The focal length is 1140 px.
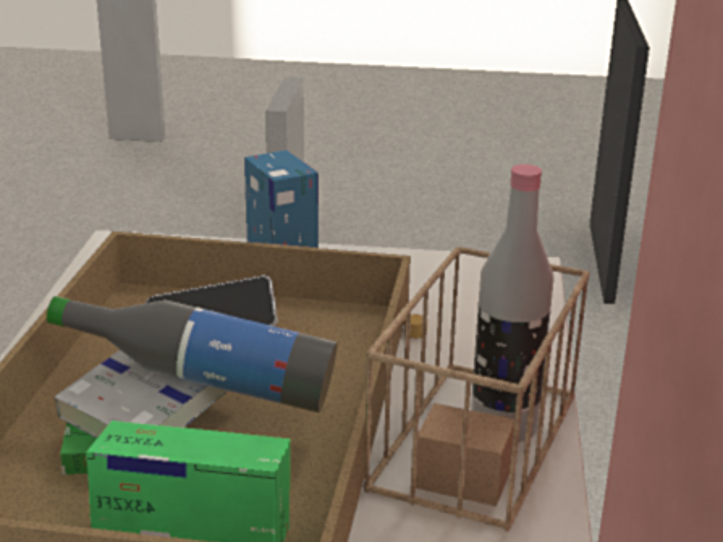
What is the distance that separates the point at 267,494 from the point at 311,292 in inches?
20.80

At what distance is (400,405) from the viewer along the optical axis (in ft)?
4.240

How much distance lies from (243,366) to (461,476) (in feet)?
0.806

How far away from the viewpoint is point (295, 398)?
1.155 meters

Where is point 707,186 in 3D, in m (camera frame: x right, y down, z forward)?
(0.368, -0.089, 1.209)

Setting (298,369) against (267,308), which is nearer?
(298,369)

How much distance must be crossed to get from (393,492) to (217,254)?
49.7cm

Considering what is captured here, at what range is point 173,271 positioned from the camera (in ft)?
5.011

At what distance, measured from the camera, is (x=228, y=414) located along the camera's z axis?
1264 mm

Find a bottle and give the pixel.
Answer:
(211, 348)

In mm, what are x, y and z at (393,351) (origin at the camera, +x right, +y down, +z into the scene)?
(39, 97, 1360)

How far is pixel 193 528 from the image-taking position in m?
1.032

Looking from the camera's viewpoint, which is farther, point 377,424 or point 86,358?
point 86,358

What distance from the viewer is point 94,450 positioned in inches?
40.39

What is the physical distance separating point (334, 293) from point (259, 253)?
0.111 meters

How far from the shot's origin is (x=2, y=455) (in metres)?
1.190

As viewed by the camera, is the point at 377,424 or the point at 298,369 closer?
the point at 298,369

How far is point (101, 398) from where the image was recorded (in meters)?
1.179

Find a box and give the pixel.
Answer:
[479, 453]
